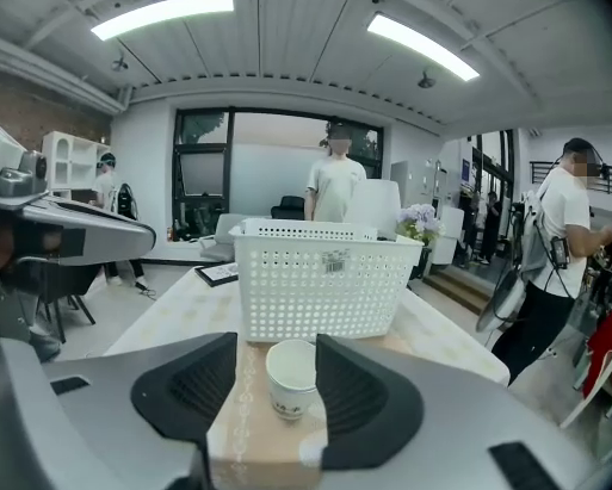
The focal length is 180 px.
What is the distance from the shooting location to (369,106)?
2425 mm

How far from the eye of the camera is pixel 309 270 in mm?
285

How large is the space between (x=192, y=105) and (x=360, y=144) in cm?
290.3

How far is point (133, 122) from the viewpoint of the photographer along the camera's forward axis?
1.721m

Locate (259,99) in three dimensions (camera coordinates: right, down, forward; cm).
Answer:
(-62.4, -218.5, 221.2)

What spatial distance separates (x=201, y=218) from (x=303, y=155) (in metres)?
2.013

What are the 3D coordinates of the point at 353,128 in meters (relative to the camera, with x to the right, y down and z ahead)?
(0.877, -2.025, 2.844)

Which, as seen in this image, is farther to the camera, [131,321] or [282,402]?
[131,321]

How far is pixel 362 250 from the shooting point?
0.958 ft

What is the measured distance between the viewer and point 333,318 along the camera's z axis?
325mm

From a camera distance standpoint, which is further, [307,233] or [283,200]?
[283,200]

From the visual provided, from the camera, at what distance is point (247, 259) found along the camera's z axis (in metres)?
0.259

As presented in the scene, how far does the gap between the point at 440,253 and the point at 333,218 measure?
253.1cm

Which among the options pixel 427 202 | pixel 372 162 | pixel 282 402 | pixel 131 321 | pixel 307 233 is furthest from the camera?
pixel 372 162

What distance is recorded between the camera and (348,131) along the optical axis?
133.2 centimetres

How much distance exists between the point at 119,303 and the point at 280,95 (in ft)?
11.087

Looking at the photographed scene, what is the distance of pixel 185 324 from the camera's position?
317 millimetres

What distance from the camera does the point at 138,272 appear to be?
66.72 inches

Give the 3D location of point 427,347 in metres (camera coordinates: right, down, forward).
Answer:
(0.275, 0.221, 0.336)

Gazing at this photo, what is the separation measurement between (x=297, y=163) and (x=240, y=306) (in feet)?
9.213

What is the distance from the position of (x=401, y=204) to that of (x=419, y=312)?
2502 millimetres

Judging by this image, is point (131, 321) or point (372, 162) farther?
point (372, 162)

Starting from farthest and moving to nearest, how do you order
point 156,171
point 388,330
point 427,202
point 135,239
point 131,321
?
1. point 427,202
2. point 156,171
3. point 131,321
4. point 388,330
5. point 135,239
